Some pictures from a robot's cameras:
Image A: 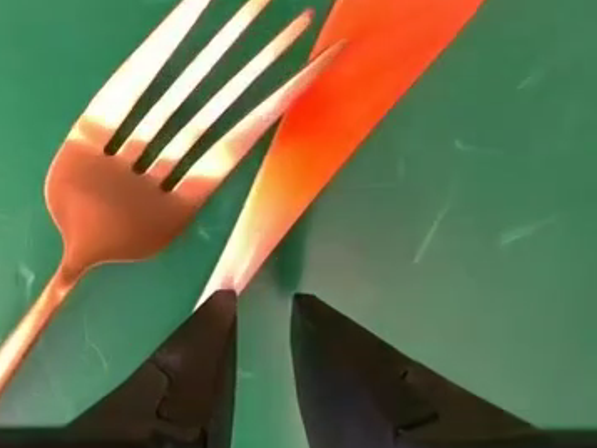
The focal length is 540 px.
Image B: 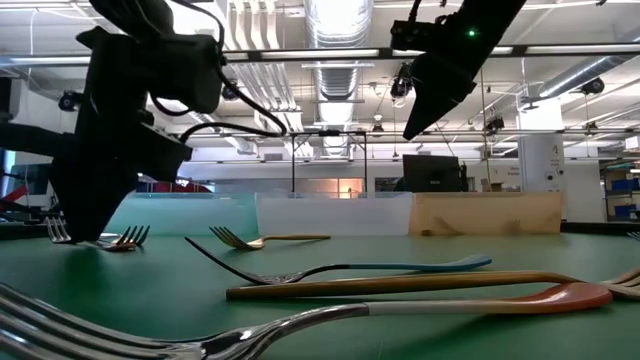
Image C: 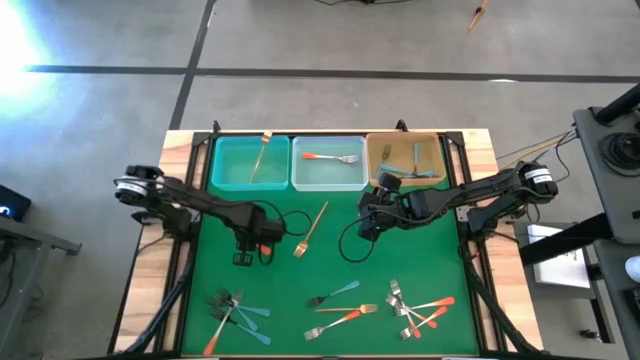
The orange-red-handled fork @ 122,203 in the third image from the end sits 0.10 m from the camera.
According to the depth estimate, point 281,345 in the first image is 0.12 m from the camera.
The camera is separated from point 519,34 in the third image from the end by 0.09 m.
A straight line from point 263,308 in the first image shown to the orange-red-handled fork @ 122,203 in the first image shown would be 0.04 m long.
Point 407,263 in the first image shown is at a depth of 0.11 m.
